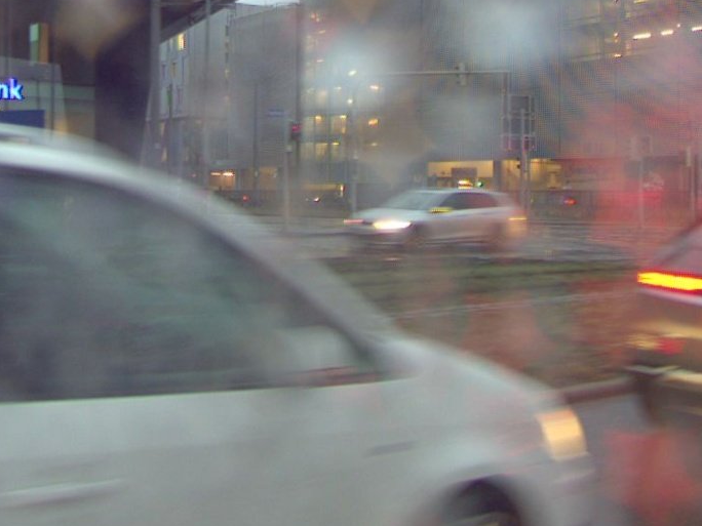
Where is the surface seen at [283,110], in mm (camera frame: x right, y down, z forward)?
(-2040, -4330, 29864)

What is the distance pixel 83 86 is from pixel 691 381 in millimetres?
35347

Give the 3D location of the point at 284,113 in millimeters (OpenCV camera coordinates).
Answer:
(-2015, -4222, 29742)

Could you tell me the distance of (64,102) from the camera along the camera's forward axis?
3818 centimetres

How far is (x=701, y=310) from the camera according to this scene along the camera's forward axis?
5974mm

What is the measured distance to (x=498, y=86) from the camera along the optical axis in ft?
142

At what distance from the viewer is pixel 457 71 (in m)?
39.2

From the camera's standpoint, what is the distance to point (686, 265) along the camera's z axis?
6001 millimetres

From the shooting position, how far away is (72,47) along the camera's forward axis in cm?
4056

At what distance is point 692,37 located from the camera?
85.1 metres

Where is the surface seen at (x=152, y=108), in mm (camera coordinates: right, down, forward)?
(-5478, -4088, 27344)

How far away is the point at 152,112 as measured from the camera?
27.3 metres

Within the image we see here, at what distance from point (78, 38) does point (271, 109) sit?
14.0 meters

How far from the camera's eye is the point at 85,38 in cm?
3990

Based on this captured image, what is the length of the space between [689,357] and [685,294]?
33cm
